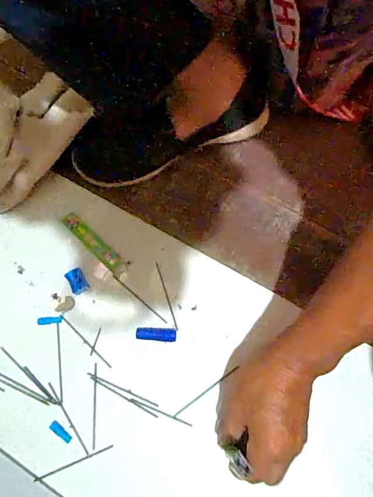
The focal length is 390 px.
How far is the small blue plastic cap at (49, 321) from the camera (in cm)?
47.4
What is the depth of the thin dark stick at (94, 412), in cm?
44.2
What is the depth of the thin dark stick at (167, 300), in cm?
48.1
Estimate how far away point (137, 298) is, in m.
0.478
